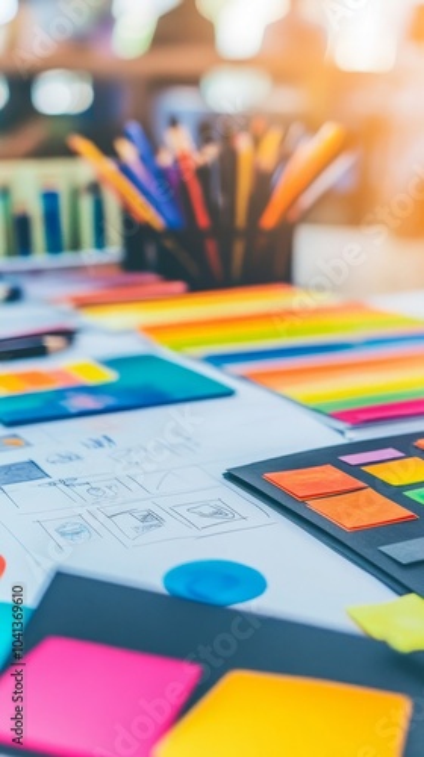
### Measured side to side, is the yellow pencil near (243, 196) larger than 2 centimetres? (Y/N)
N

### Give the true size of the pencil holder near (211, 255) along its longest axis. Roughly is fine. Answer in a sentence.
At its longest, the pencil holder near (211, 255) measures roughly 11 centimetres.

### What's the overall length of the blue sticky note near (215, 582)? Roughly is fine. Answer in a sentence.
Judging from the image, the blue sticky note near (215, 582) is about 4 centimetres long.

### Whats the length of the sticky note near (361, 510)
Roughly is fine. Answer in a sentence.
Measured along its longest side, the sticky note near (361, 510) is about 5 centimetres.

